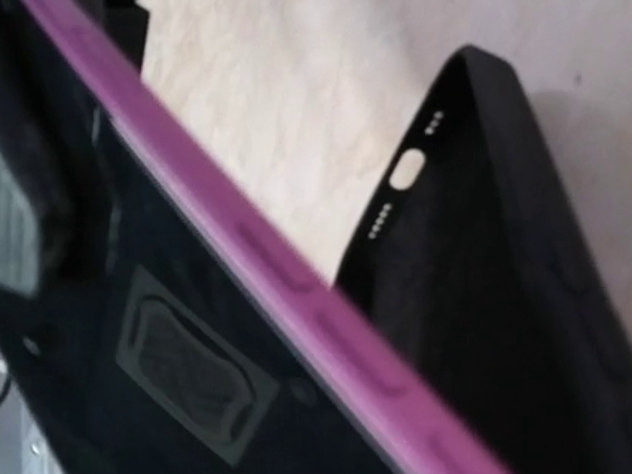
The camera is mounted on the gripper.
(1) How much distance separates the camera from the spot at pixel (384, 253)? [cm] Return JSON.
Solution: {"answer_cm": 17.9}
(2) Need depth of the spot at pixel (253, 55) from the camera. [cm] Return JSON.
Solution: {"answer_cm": 30.1}
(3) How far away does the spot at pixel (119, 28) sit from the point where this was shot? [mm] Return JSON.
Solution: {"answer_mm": 183}
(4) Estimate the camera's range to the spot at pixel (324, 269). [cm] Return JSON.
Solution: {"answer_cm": 22.0}
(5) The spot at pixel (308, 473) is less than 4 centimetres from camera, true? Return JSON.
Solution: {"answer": false}
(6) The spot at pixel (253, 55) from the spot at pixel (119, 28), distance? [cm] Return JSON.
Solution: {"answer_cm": 12.3}
